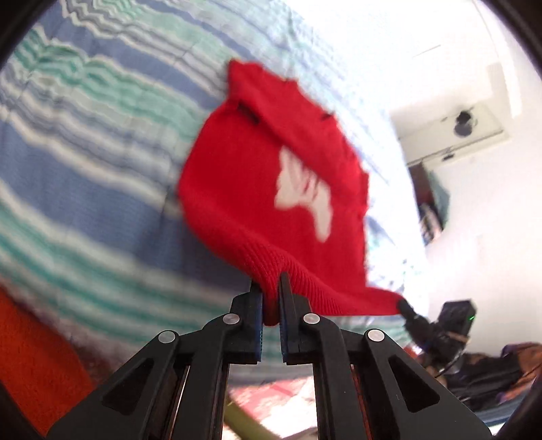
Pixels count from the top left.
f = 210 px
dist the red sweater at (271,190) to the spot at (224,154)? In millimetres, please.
70 mm.
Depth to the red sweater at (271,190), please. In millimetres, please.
248 mm.
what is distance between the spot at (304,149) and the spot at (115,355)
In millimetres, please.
344 mm.
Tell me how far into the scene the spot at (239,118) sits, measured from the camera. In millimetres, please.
258 mm.
